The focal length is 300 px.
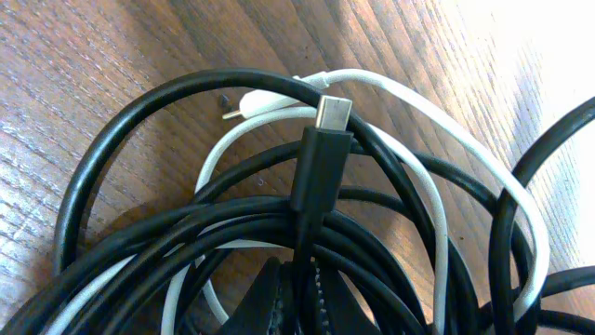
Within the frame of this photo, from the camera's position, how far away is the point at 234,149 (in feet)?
0.313

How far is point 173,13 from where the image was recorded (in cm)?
8.3

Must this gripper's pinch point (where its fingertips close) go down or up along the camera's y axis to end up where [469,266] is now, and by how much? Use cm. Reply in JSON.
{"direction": "down", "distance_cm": 2.5}

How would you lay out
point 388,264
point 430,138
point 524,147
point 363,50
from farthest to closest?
point 524,147
point 430,138
point 363,50
point 388,264

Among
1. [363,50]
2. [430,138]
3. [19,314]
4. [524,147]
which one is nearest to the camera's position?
[19,314]

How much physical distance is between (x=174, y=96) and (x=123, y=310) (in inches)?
2.10

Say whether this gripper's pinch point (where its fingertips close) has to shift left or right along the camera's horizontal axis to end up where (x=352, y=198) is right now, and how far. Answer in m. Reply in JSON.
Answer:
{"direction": "right", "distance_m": 0.021}

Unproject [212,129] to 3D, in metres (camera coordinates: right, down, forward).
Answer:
(-0.026, -0.012, 0.091)

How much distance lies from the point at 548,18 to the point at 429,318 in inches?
8.56

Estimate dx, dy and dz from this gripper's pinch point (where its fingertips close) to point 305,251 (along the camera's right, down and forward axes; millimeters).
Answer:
(2, -11, -15)

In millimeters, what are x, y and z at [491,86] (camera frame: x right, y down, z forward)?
(112, -48, 175)

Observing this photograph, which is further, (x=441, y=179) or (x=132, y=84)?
(x=441, y=179)

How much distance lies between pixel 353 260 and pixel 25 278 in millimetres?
84

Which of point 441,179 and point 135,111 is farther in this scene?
point 441,179

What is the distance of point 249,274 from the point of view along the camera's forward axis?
0.335 ft

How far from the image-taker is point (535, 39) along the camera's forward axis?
20.0 cm

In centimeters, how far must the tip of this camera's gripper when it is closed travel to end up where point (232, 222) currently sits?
2.9

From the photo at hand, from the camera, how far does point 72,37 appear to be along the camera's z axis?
0.234 ft

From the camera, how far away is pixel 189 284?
8.4 cm

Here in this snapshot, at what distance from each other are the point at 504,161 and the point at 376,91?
12.1cm

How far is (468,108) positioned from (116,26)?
16.4 cm

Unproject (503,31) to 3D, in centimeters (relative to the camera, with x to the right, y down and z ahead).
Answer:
(12.1, -8.1, 17.7)

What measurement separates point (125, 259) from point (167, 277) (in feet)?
0.037

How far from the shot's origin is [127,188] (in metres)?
0.080

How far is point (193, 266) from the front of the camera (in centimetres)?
8.5

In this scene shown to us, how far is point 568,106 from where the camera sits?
9.44 inches

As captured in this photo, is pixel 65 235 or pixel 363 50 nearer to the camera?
pixel 65 235
